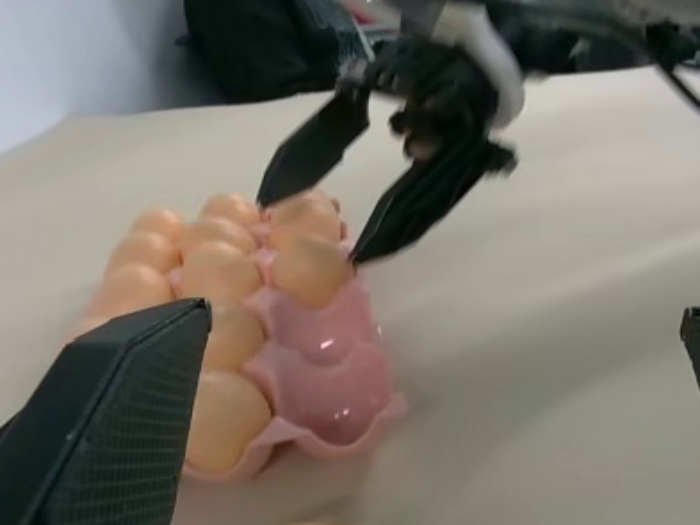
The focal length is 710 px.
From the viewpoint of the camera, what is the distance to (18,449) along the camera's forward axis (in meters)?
0.064

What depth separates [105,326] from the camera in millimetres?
87

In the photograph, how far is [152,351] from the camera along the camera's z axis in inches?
3.21

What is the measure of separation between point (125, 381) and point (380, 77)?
0.870ft

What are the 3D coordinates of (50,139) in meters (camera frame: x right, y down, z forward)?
(-0.363, -0.150, 0.881)

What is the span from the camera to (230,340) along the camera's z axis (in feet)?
0.977

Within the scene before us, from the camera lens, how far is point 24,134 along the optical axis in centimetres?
87.8

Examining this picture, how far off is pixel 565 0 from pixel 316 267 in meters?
0.169

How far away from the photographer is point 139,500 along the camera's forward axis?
0.076 m

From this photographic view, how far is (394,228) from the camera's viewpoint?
0.301m

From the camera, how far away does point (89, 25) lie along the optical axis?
95.5 cm

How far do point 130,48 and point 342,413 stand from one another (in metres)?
0.878

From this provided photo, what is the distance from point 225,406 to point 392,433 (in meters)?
0.070

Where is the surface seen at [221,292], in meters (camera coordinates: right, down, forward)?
(-0.062, 0.015, 0.348)

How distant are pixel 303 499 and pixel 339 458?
0.022 meters

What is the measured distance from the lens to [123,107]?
101.9 cm

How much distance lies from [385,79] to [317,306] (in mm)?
106

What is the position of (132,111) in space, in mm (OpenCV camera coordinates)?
(-310, -217, 1034)
